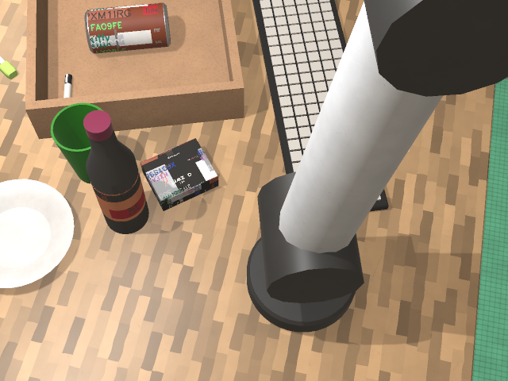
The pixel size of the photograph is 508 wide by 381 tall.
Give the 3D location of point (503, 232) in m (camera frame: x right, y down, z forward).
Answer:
(0.609, 0.104, 1.758)

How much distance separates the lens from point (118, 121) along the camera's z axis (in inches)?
40.71

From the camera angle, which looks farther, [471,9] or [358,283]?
[358,283]

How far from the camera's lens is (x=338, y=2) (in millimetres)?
1176

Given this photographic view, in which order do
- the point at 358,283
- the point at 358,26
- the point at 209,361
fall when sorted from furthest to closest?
the point at 209,361
the point at 358,283
the point at 358,26

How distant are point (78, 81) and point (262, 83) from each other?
279 millimetres

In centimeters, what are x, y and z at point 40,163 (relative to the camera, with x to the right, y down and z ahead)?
(-30.5, -3.8, 102.7)

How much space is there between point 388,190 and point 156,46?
1.347 ft

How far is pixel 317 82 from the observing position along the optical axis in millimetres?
1083

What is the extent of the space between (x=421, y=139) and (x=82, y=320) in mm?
540

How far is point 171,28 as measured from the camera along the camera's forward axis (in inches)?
44.98

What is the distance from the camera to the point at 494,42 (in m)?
0.44

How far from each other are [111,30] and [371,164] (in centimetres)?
59.7

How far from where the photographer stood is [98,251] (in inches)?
37.99

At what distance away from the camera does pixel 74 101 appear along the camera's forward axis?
3.240 ft

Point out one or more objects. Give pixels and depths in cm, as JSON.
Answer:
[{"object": "can", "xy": [127, 28], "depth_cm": 106.7}, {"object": "bottle", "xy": [114, 176], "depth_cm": 84.7}]

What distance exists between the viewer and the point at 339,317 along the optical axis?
0.92 metres

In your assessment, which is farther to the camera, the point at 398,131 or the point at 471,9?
the point at 398,131
